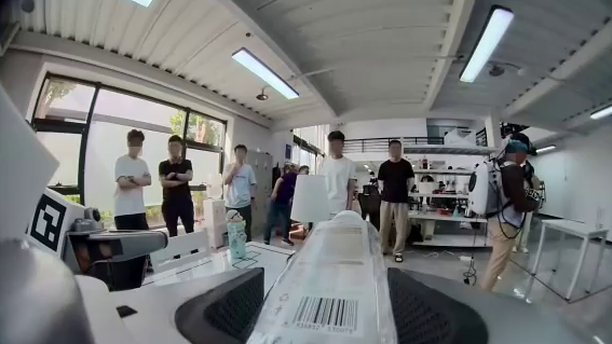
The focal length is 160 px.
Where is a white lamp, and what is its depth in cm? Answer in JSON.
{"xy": [312, 205], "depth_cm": 60.6}
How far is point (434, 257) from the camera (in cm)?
229.7
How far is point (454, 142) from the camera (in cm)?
240.3
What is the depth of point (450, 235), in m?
2.74
